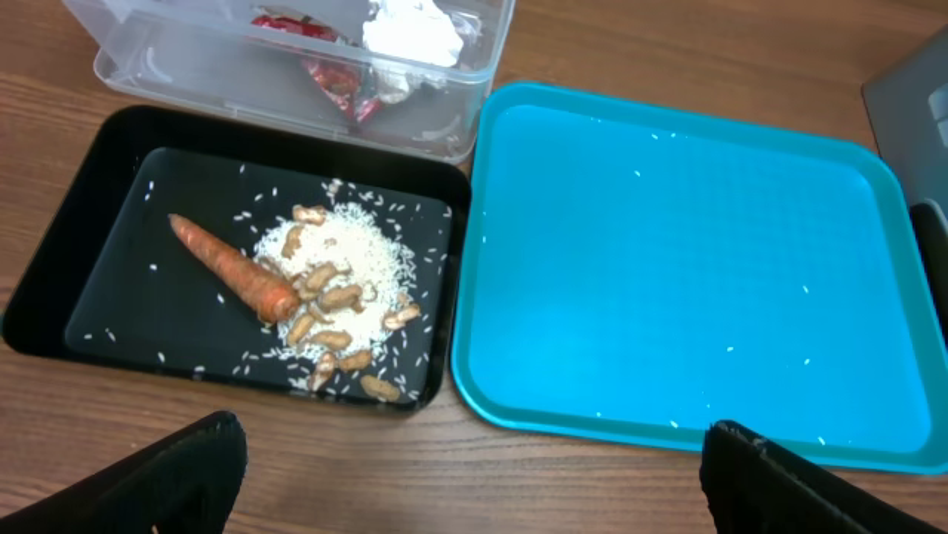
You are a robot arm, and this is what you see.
> Along the approach axis only, how far from the fingertips to the teal tray near (x=696, y=294) in cm?
27.9 centimetres
> Should the end effector go left or right so it's aligned with the teal tray near (x=696, y=294)?
right
> right of the claw: the black tray near (x=91, y=289)?
no
> Compute the distance along the gripper's forward axis from the finger tips to the black tray near (x=91, y=289). (in cm)
22.0 centimetres
